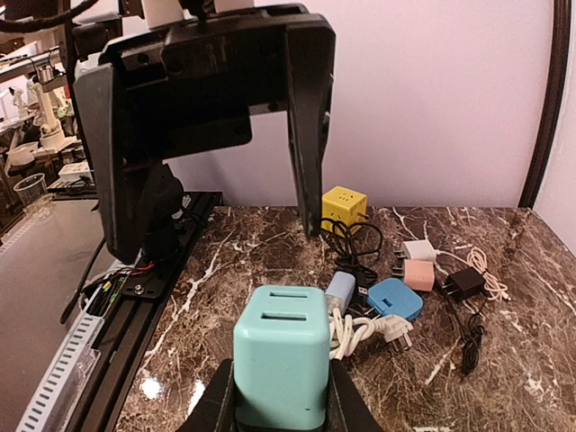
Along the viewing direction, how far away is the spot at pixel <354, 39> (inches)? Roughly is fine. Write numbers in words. Eighteen inches.
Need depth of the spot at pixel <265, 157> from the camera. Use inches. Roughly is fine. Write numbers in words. Twenty-four inches.
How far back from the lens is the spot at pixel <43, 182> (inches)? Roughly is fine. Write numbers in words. Twenty-three inches.
